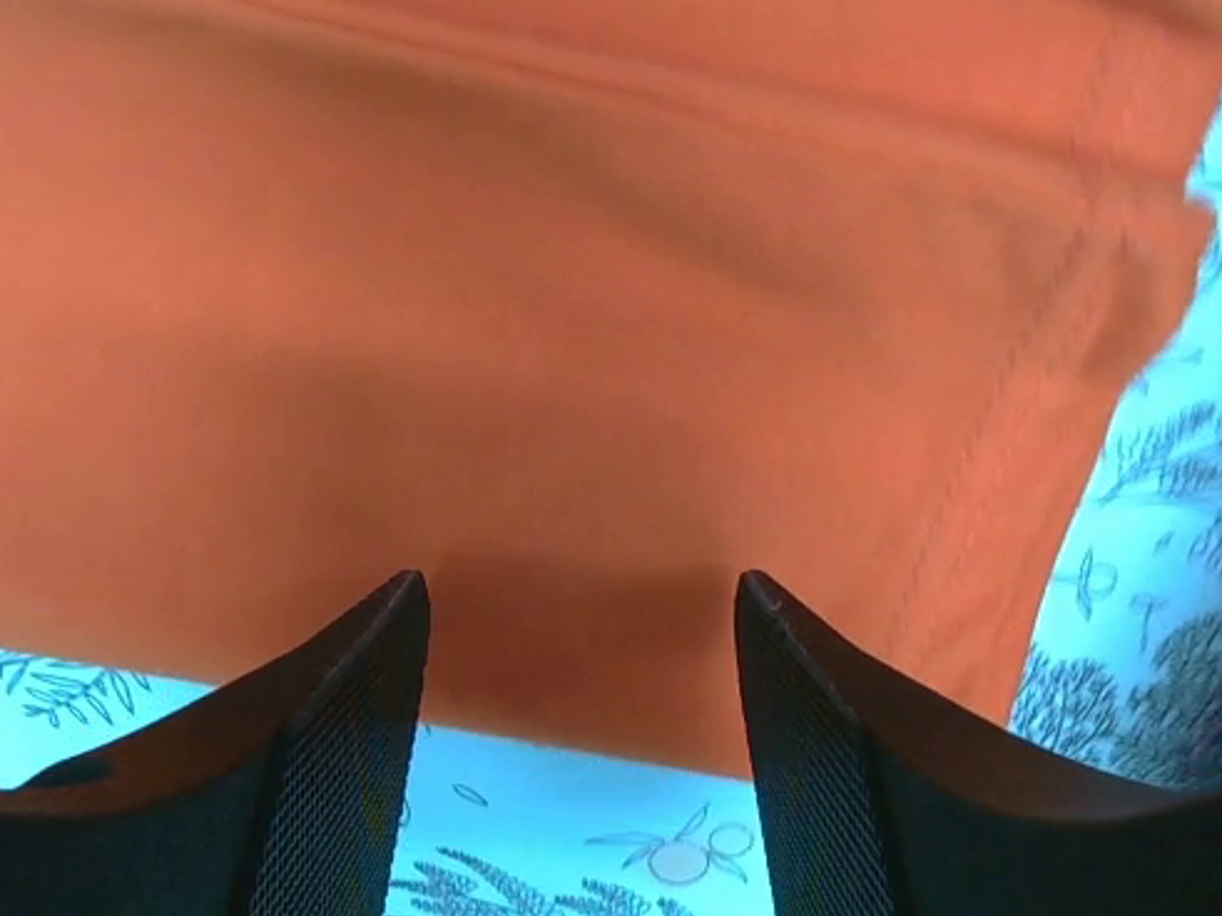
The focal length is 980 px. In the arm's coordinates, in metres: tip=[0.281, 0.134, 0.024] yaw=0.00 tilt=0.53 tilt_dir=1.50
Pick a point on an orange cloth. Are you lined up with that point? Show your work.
Orange cloth: at (583, 240)
Where the gripper would land: (577, 558)
Gap right in the image ≈ 0.001 m
Gap up in the image ≈ 0.051 m
Image right, in the arm's axes = (cos(yaw), sin(yaw)) = (cos(0.00), sin(0.00)) = (1.000, 0.000)
Image up, in the arm's axes = (-sin(yaw), cos(yaw)) = (0.000, 1.000)
Move = gap right × image right + gap up × image up = 0.001 × (1.000, 0.000) + 0.051 × (0.000, 1.000) = (0.001, 0.051) m
Goal = tip + move = (0.281, 0.134) + (0.001, 0.051) = (0.282, 0.185) m
Length of the move = √(0.001² + 0.051²) = 0.051 m
Lined up (within 0.02 m)? 0.051 ≥ 0.02, so no
